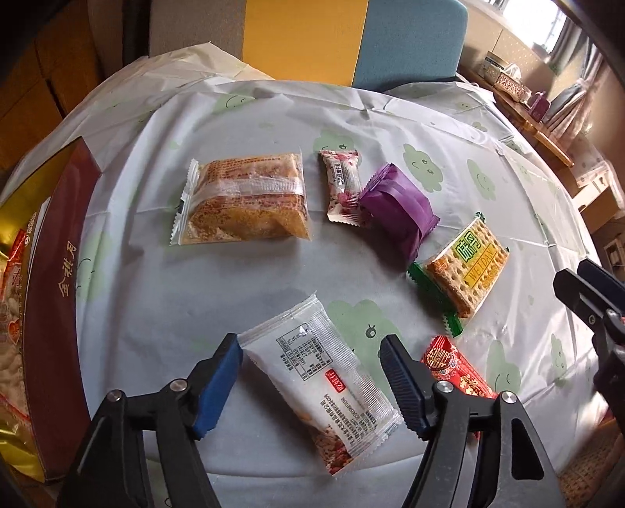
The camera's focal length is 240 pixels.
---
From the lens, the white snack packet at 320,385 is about 10.3 cm away.
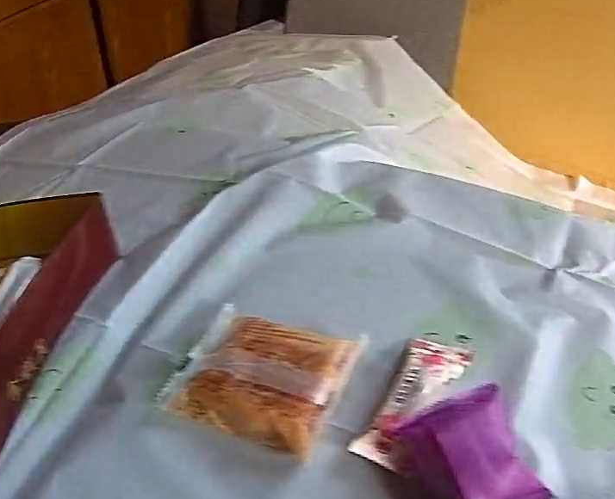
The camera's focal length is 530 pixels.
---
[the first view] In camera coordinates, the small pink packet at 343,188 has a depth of 16.0 cm.
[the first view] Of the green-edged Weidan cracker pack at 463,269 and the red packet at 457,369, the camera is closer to the red packet.
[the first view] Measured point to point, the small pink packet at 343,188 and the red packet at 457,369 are 14.1 cm apart.
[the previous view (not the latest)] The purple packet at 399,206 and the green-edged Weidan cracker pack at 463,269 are 6.5 cm apart.
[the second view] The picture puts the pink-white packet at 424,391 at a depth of 23.9 cm.
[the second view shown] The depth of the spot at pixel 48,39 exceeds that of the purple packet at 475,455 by 88.5 cm.
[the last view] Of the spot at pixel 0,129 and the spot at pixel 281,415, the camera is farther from the spot at pixel 0,129.
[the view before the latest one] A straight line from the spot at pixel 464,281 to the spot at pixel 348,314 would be 8.5 cm long.
